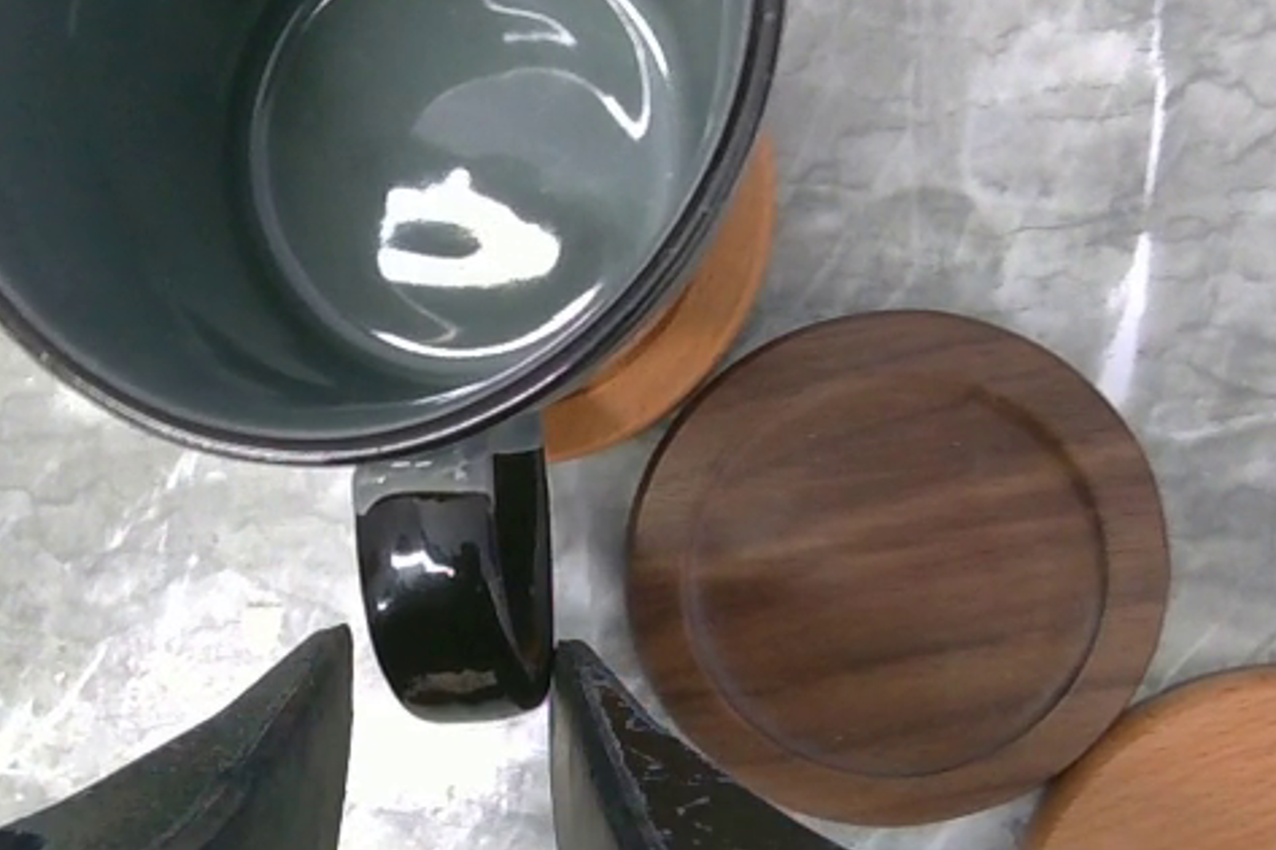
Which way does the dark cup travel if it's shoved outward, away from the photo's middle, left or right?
left
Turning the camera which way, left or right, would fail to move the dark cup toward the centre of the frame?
right
